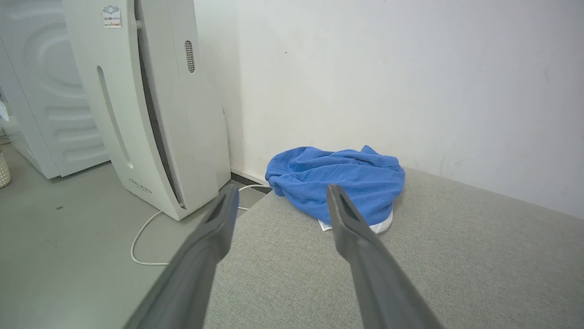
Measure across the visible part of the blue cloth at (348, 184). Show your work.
Real size ≈ 22.3 cm
Opposite edges: (268, 181), (403, 187)
Apparent size = √((403 - 268)² + (187 - 181)²) = 135 px
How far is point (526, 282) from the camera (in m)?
0.244
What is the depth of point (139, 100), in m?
0.614
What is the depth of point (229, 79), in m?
0.914
